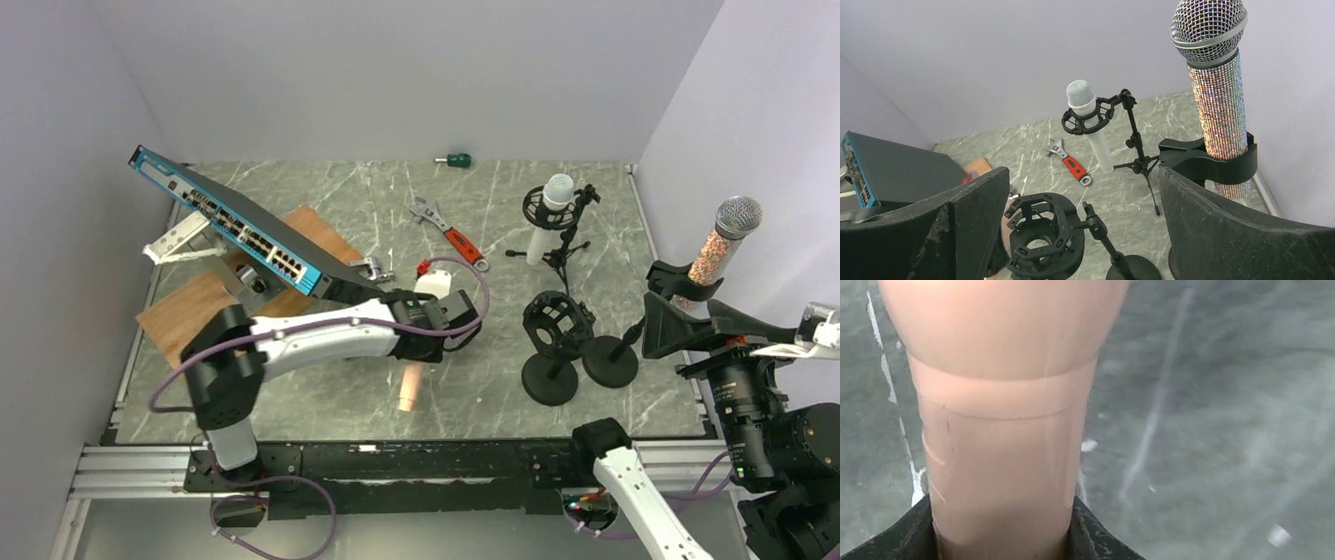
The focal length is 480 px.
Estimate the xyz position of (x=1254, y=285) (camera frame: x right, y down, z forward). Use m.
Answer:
(0.069, -0.056, 0.212)

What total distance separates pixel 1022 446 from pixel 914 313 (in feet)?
0.103

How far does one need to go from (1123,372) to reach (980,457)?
136 millimetres

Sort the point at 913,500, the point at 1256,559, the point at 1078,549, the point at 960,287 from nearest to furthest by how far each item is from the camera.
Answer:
the point at 960,287
the point at 1078,549
the point at 913,500
the point at 1256,559

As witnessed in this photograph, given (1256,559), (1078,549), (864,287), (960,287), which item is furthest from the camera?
(1256,559)

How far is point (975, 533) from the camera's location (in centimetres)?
10.1

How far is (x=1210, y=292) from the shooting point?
0.693ft

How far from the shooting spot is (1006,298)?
0.223 ft

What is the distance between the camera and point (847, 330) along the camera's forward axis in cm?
20.2

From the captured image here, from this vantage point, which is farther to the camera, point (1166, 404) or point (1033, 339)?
point (1166, 404)

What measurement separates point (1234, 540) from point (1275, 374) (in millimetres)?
83

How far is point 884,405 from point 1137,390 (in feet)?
0.380

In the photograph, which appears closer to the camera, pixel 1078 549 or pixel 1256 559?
pixel 1078 549

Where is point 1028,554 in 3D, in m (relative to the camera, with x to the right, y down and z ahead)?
(-0.014, 0.031, 0.108)

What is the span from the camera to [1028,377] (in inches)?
3.15

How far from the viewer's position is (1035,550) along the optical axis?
10.9cm

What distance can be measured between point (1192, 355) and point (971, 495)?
0.147m

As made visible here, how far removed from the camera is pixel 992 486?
0.094 meters

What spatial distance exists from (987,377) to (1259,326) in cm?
16.8

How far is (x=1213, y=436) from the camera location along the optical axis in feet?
0.751

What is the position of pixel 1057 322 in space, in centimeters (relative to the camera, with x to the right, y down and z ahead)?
(-0.5, -1.5, 7.4)

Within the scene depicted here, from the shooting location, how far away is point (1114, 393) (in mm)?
220
